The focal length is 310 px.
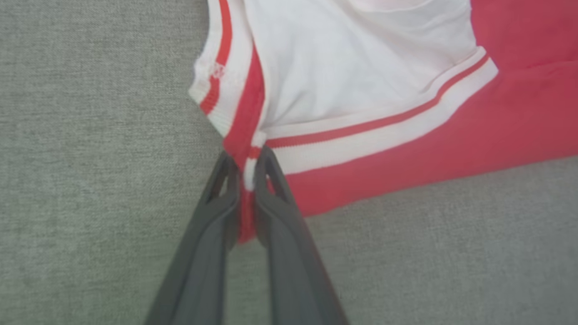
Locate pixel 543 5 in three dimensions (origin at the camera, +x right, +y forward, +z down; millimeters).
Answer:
(188, 226, -115)

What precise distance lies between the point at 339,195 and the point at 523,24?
19.1 cm

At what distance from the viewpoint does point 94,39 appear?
139 millimetres

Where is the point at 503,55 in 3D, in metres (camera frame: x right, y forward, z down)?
(0.138, 0.202, -0.069)

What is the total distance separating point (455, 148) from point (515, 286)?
8.1 cm

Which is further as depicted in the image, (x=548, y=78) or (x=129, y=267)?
(x=548, y=78)

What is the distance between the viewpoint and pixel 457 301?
0.547 feet

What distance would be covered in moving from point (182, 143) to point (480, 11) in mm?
213

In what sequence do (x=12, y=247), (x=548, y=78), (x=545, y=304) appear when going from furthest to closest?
(x=548, y=78) > (x=545, y=304) > (x=12, y=247)

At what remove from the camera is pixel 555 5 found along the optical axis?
229 millimetres

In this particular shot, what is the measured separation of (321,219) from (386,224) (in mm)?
34

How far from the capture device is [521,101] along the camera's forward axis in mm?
194

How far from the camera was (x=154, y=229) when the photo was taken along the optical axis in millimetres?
131

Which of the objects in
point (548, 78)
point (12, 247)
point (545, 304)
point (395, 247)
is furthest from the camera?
point (548, 78)

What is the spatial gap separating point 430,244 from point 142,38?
0.18 metres

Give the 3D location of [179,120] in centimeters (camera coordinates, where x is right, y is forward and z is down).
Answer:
(-5.2, 14.1, -2.0)

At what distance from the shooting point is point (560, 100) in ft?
0.67

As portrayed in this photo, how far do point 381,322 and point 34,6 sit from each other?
23.3cm

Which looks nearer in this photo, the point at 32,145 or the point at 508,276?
the point at 32,145

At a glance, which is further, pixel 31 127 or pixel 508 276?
pixel 508 276

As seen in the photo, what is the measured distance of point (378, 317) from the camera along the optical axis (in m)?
0.15

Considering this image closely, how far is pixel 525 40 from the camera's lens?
0.692 ft

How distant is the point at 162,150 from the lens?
0.14 metres
